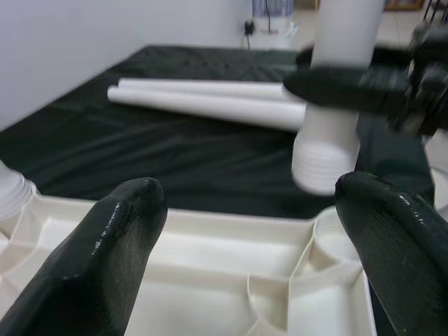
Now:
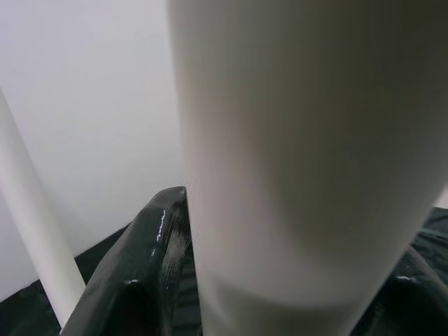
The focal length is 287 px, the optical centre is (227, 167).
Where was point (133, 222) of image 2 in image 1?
on the gripper
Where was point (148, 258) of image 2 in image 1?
on the gripper
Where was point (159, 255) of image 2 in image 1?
on the gripper
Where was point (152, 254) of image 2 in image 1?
on the gripper
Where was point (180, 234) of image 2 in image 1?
on the gripper
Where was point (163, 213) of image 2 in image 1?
on the gripper
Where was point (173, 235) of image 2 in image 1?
on the gripper
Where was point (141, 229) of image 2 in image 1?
on the gripper
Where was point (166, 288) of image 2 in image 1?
on the gripper
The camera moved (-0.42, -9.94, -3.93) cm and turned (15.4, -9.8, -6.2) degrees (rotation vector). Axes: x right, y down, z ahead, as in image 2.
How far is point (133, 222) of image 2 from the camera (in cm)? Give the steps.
In image 1: it moves with the camera, so can't triangulate
Depth by eye ≈ 7.0 cm
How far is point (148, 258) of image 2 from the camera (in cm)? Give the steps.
In image 1: it moves with the camera, so can't triangulate
Depth by eye ≈ 6.0 cm
